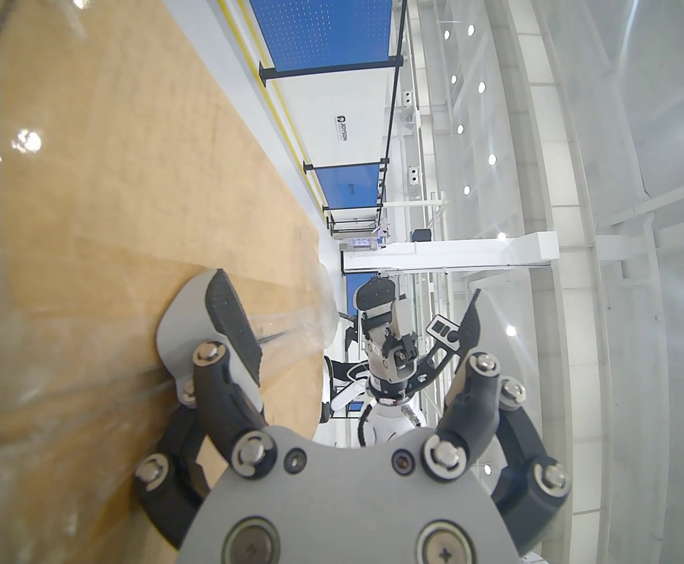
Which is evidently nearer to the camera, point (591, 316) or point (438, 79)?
point (591, 316)

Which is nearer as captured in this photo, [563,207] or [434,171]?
[563,207]

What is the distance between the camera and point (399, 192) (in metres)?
7.751

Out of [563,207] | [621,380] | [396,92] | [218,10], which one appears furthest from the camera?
[563,207]

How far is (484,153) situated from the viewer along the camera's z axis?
7.459m

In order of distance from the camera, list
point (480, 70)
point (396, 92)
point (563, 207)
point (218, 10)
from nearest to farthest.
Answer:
point (218, 10) < point (396, 92) < point (563, 207) < point (480, 70)

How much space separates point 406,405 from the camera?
0.342 metres

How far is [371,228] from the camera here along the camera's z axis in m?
6.013

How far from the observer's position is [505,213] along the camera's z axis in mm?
7101

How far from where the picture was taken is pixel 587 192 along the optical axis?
5.672 m

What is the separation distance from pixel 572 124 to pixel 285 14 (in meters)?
7.589

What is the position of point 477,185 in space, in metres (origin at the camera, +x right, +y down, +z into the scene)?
(3.934, -2.961, 7.671)

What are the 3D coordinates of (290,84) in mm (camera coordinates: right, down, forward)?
(-519, -1760, 2194)

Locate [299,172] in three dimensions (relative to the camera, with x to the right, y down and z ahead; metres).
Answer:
(-0.630, -1.422, 3.267)

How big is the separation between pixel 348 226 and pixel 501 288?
512.7cm

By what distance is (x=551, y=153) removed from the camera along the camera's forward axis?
6.061 meters

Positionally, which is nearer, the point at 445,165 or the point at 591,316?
the point at 591,316

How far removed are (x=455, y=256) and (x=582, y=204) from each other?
10.427ft

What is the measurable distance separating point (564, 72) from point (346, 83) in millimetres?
7560

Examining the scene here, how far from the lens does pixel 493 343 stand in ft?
0.301

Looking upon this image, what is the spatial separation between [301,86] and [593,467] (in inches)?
333.45

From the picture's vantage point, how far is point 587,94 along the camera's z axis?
538.4 centimetres

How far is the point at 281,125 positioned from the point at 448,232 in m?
6.687
